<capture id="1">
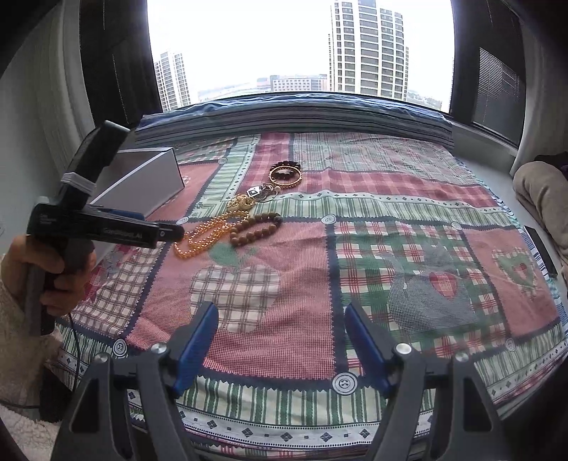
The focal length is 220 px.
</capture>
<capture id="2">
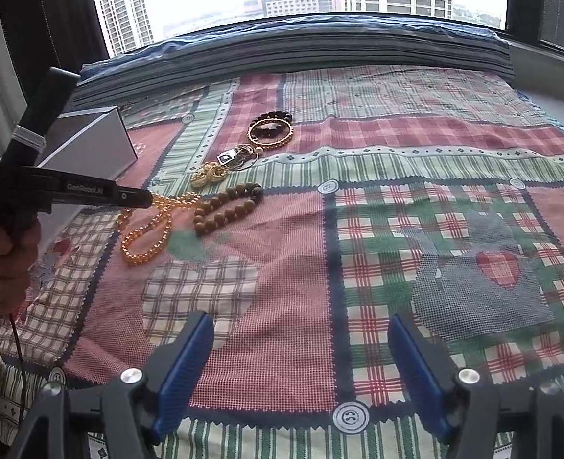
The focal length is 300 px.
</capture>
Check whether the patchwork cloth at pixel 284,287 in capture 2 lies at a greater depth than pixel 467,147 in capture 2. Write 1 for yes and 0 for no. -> 0
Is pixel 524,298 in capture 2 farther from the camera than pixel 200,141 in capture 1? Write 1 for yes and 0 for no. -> 0
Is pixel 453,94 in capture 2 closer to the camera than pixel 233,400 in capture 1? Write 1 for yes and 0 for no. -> 0
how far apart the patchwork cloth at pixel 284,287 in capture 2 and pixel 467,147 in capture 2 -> approximately 31.7 centimeters
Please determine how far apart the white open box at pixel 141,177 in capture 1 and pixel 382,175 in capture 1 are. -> approximately 48.9 centimeters
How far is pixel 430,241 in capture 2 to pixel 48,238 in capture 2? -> approximately 47.0 centimeters
